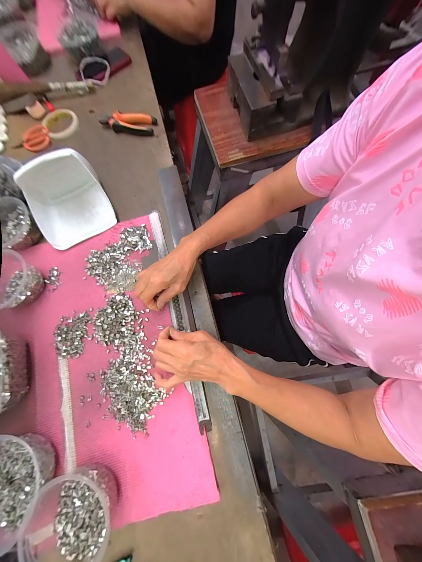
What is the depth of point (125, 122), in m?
0.482
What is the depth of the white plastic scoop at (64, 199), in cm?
40.6
